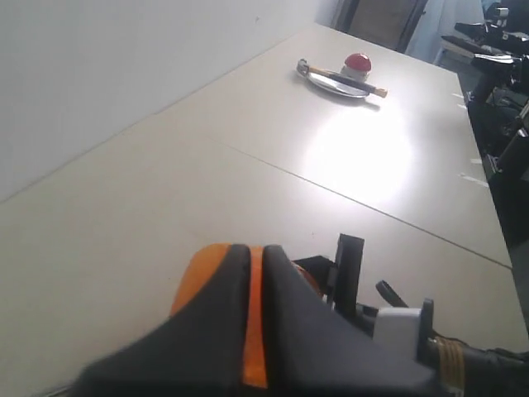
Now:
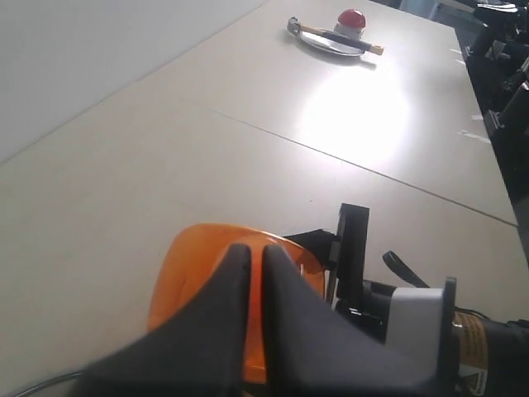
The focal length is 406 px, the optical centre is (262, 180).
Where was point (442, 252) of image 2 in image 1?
[436, 289]
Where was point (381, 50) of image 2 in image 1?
[385, 92]
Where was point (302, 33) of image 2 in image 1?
[310, 74]
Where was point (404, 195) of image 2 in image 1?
[402, 232]
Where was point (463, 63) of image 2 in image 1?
[464, 107]
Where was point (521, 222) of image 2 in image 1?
[516, 265]
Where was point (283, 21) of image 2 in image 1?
[293, 63]
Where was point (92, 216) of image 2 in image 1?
[108, 238]
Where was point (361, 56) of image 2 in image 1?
[366, 98]
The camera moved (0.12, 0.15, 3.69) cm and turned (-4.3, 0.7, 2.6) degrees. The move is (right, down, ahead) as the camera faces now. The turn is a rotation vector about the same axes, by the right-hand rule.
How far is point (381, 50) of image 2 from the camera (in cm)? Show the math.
Same point in image 1: (385, 92)
Lens distortion: small
Without the rotation = (385, 92) rotated by (4.3, -0.7, -2.6) degrees = (377, 54)
Disparity in x = 377 - 381 = -4 px, too small to triangulate
Depth by eye ≈ 105.3 cm
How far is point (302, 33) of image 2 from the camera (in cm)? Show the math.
Same point in image 1: (310, 74)
Lens distortion: small
Without the rotation = (310, 74) rotated by (4.3, -0.7, -2.6) degrees = (300, 39)
Disparity in y = 39 - 33 = 6 px, too small to triangulate
Depth by eye ≈ 104.3 cm
